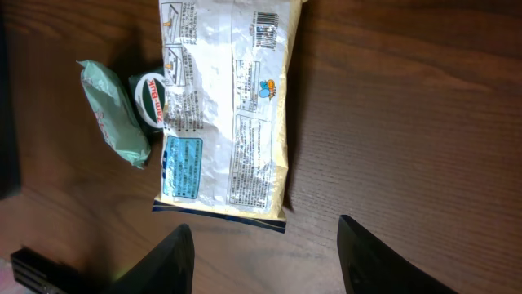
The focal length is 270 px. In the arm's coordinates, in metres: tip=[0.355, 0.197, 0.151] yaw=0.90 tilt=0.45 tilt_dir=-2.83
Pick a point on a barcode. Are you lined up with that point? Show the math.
Barcode: at (265, 20)
Where the gripper would land: (324, 154)
Error right in the picture ≈ -0.038 m
Error up in the picture ≈ 0.105 m
Picture right, in the arm's axes = (cos(yaw), sin(yaw)) = (cos(0.90), sin(0.90)) = (0.622, 0.783)
Picture up, in the arm's axes = (-sin(yaw), cos(yaw)) = (-0.783, 0.622)
Move = error right × picture right + error up × picture up = -0.038 × (0.622, 0.783) + 0.105 × (-0.783, 0.622) = (-0.106, 0.036) m
Target = tip + move = (0.355, 0.197) + (-0.106, 0.036) = (0.249, 0.233) m
Distance to move = √((-0.106)² + 0.036²) = 0.112 m
Lined up (within 0.02 m)? 0.112 ≥ 0.02, so no
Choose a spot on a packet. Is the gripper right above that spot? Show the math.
Packet: at (227, 37)
Where the gripper would land: (324, 154)
Error right in the picture ≈ -0.067 m
Error up in the picture ≈ 0.095 m
Picture right, in the arm's axes = (cos(yaw), sin(yaw)) = (cos(0.90), sin(0.90)) = (0.622, 0.783)
Picture up, in the arm's axes = (-sin(yaw), cos(yaw)) = (-0.783, 0.622)
Move = error right × picture right + error up × picture up = -0.067 × (0.622, 0.783) + 0.095 × (-0.783, 0.622) = (-0.116, 0.007) m
Target = tip + move = (0.355, 0.197) + (-0.116, 0.007) = (0.239, 0.204) m
Distance to move = √((-0.116)² + 0.007²) = 0.116 m
Lined up (within 0.02 m)? 0.116 ≥ 0.02, so no
